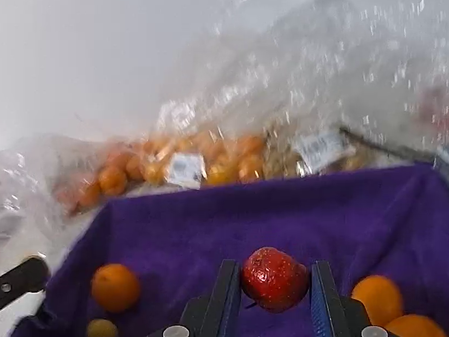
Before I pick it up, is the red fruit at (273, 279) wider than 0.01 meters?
yes
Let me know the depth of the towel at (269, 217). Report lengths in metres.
0.300 meters
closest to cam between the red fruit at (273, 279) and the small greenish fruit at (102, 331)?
the red fruit
